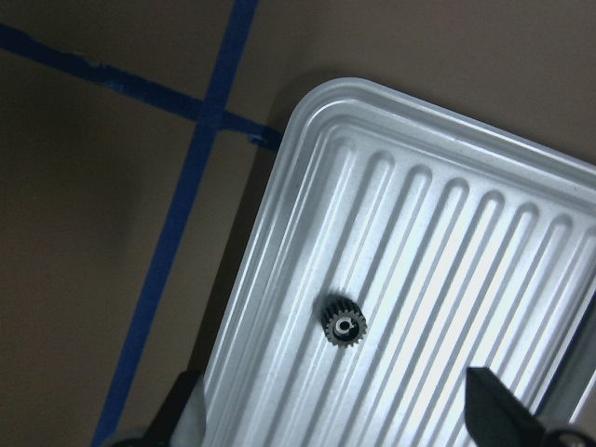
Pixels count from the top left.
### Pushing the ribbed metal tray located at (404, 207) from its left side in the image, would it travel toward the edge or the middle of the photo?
The edge.

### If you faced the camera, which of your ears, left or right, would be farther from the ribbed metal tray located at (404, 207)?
Right.

